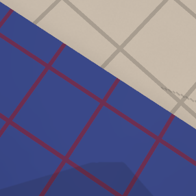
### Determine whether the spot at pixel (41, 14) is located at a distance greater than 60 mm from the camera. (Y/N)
Y

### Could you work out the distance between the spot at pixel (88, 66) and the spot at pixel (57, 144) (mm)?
30

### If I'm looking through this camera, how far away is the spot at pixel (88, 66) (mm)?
106

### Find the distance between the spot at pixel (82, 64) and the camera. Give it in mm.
106

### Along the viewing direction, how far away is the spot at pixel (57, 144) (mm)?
102

